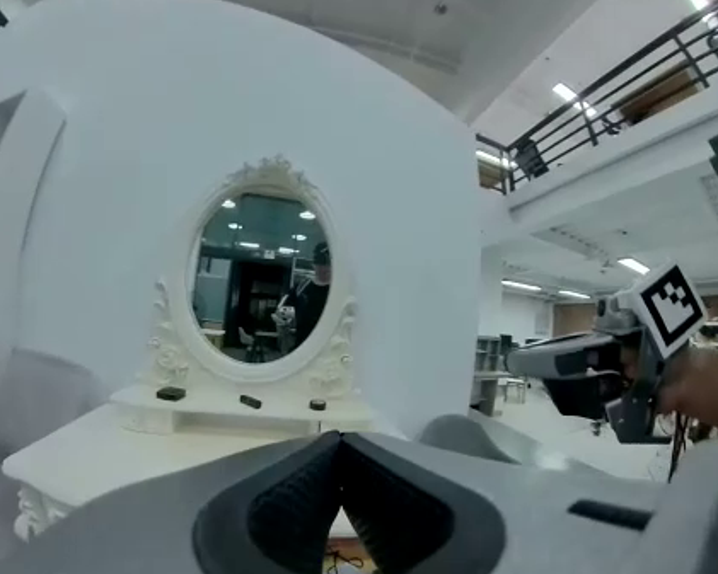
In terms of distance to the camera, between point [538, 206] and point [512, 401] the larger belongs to point [512, 401].
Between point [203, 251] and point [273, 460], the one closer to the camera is point [273, 460].
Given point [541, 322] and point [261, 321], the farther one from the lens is point [541, 322].
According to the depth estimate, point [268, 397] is 68 cm from the camera.
